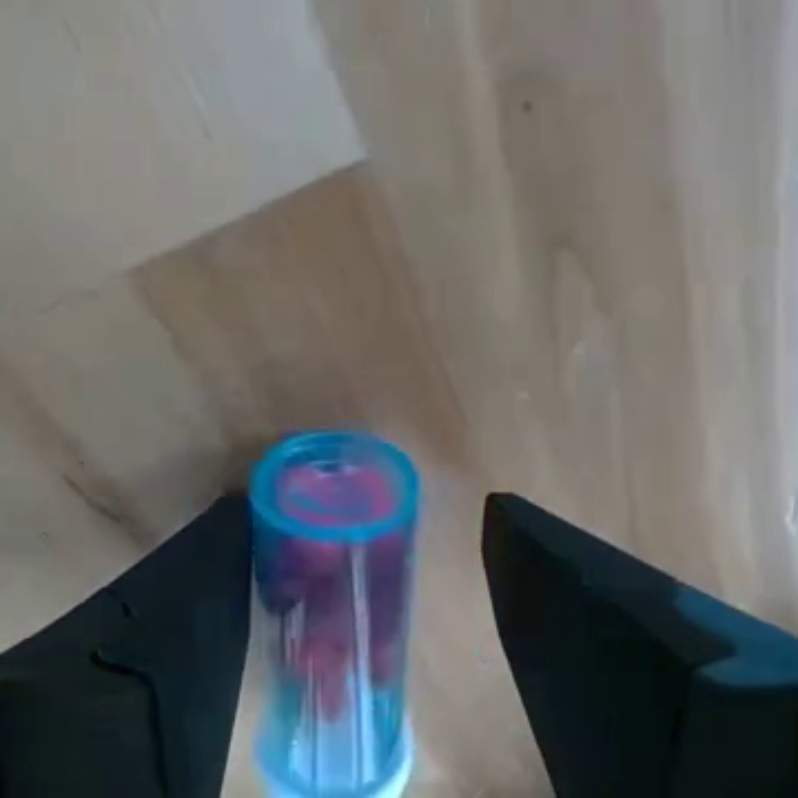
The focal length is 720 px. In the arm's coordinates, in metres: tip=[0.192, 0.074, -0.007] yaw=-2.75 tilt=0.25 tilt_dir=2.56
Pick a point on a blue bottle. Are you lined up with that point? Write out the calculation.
Blue bottle: at (331, 599)
Where the gripper would land: (381, 520)
Gap right in the image ≈ -0.009 m
Gap up in the image ≈ -0.004 m
Image right, in the arm's axes = (cos(yaw), sin(yaw)) = (cos(-2.75), sin(-2.75)) = (-0.924, -0.382)
Image up, in the arm's axes = (-sin(yaw), cos(yaw)) = (0.382, -0.924)
Move = gap right * image right + gap up * image up = -0.009 * (-0.924, -0.382) + (-0.004) * (0.382, -0.924) = (0.007, 0.007) m
Goal = tip + move = (0.192, 0.074) + (0.007, 0.007) = (0.199, 0.081) m
Length of the move = sqrt(0.007^2 + 0.007^2) = 0.010 m
Lined up (within 0.02 m)? 0.010 < 0.02, so yes
